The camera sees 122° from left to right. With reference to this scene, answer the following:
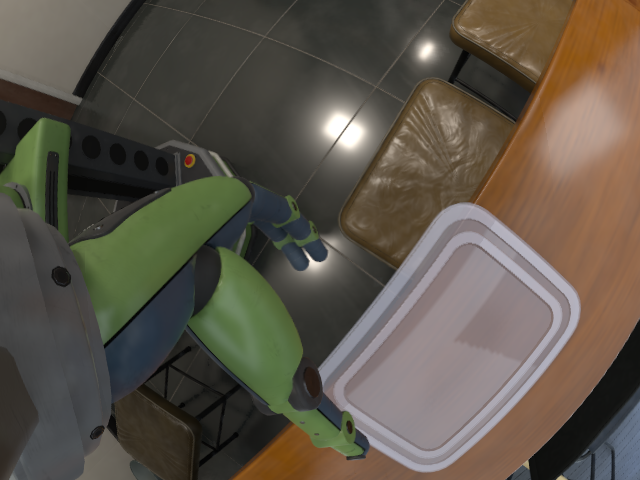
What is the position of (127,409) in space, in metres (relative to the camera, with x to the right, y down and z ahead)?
(-0.699, 0.615, 0.808)

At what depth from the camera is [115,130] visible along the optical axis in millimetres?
1399

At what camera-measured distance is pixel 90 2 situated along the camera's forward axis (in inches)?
42.54

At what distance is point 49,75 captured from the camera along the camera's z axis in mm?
1184

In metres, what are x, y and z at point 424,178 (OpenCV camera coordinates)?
(0.211, -0.124, 0.571)

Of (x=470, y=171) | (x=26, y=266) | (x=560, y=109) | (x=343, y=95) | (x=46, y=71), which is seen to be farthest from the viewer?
(x=46, y=71)

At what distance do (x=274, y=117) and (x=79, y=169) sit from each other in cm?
77.9

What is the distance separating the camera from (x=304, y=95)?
3.631ft

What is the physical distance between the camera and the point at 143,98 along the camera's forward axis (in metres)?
1.34

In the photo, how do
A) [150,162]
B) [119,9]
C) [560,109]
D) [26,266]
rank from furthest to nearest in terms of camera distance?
[119,9] > [150,162] > [560,109] > [26,266]

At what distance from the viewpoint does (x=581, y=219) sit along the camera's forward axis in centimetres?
24.6

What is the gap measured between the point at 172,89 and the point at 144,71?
344 mm

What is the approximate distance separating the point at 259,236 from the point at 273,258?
10.4cm

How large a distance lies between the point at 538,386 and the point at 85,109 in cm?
252.3

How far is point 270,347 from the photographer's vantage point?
0.08 meters

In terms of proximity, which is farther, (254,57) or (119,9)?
(119,9)

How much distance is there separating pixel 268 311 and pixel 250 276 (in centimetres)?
1.1

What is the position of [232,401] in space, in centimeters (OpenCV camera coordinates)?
(-40.3, 74.4, 120.3)

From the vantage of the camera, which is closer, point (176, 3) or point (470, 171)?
point (470, 171)

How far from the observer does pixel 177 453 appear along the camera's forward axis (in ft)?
2.46

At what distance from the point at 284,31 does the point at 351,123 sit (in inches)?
23.13

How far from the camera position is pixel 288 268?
1.13 meters

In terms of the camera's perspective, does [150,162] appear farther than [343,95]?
No
